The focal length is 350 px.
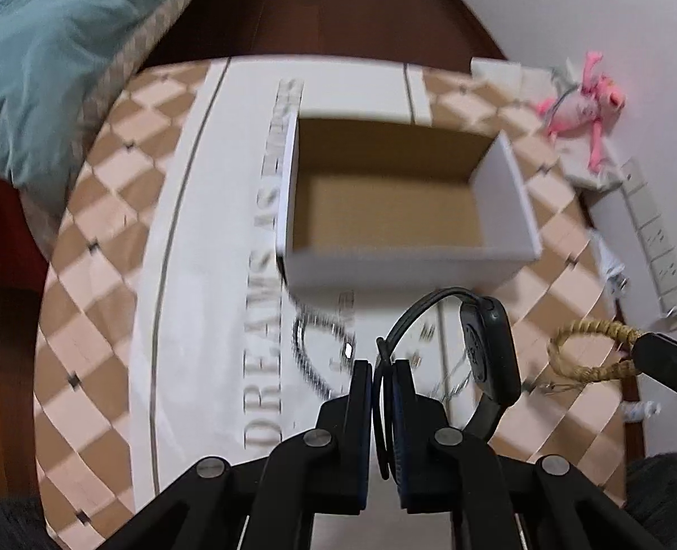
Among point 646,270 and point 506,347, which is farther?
point 646,270

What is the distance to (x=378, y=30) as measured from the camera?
1.17 m

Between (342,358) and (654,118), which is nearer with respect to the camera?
(342,358)

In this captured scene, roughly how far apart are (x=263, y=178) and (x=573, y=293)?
12.53 inches

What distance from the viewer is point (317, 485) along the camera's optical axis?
61 millimetres

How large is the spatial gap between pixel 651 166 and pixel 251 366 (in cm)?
91.9

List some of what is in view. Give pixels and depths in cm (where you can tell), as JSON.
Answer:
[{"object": "open cardboard box", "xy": [410, 201], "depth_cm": 30.4}, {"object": "black watch", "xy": [489, 348]}]

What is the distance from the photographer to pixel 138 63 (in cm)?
43.3

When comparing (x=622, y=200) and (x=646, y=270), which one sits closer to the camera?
(x=646, y=270)

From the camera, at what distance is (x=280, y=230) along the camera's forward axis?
0.672 ft

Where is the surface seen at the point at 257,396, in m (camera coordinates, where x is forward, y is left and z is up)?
(0.234, 0.060, -0.086)

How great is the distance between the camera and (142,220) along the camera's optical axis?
0.28 meters

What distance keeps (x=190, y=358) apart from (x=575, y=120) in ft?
3.16

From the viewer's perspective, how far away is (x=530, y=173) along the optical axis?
338mm

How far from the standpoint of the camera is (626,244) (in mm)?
662

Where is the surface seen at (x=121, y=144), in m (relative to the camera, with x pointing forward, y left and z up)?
(0.307, 0.242, 0.141)

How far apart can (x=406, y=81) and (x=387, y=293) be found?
0.28m

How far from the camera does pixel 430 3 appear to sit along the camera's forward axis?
1.36m
